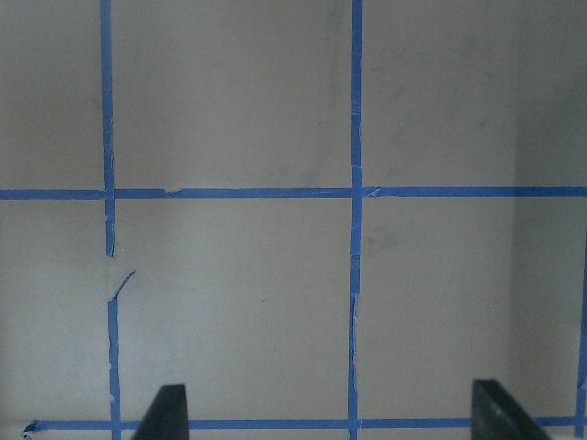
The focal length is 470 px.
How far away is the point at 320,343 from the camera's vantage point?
1.586 ft

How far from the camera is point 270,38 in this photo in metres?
0.457

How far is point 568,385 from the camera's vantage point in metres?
0.490

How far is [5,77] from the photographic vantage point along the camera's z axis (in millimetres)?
458

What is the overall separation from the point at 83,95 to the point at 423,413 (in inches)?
18.63

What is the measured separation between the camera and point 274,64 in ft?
1.507

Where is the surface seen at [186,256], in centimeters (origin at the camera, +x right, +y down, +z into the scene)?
(-10.9, 3.7, 47.4)

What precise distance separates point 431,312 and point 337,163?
0.180 meters

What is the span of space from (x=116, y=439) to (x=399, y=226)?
1.212 ft

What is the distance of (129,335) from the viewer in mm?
481

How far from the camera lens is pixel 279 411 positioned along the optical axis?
0.489m

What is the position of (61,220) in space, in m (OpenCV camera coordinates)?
(-0.233, 0.001, 0.470)

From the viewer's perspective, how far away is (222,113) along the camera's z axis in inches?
18.21

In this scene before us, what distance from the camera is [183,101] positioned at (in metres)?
0.461

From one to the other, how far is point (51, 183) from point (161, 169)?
0.364 ft

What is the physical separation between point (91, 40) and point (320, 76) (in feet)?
0.739

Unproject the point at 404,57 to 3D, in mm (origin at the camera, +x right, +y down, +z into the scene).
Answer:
(109, -159, 460)

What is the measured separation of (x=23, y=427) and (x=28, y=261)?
177 mm
